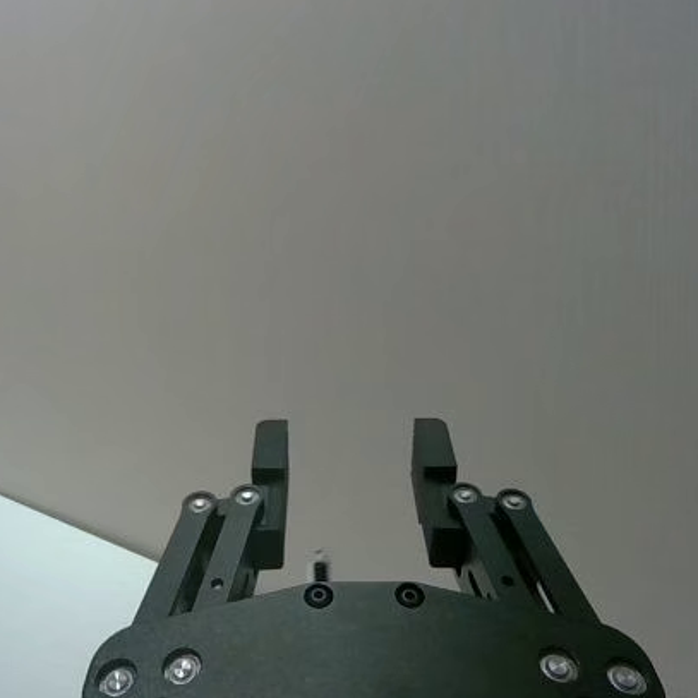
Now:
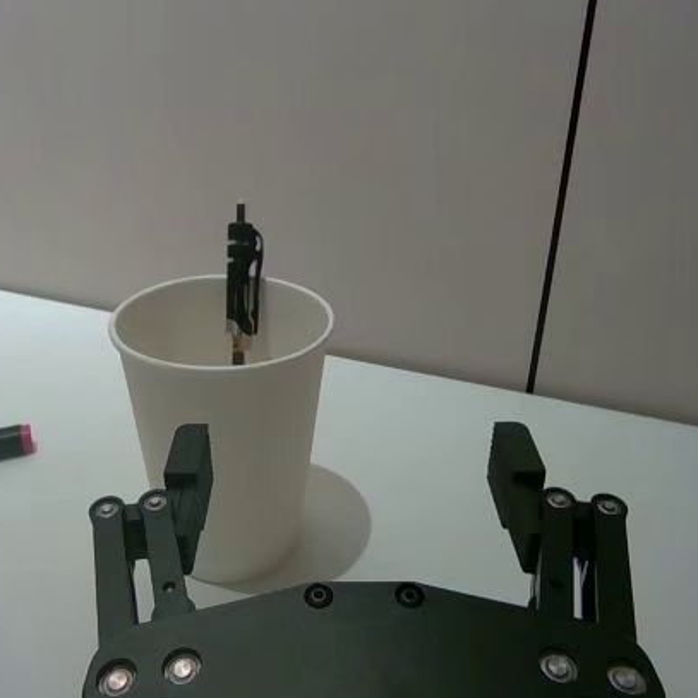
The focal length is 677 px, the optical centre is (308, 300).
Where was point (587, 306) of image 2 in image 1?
out of view
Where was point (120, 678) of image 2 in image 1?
on the gripper
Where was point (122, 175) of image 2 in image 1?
[248, 430]
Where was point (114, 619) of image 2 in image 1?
on the gripper
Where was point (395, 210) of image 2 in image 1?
[598, 511]
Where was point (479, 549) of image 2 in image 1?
out of view
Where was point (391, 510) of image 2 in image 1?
out of view
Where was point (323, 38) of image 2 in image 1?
[490, 283]
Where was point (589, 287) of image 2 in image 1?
out of view
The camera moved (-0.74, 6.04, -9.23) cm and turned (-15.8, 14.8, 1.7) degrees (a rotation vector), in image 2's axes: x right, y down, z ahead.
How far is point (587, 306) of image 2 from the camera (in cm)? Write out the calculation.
Same point in image 1: out of view, so can't triangulate
Depth by eye ≈ 40.6 cm
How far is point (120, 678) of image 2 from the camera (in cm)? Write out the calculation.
Same point in image 1: it moves with the camera, so can't triangulate
Depth by eye ≈ 10.5 cm
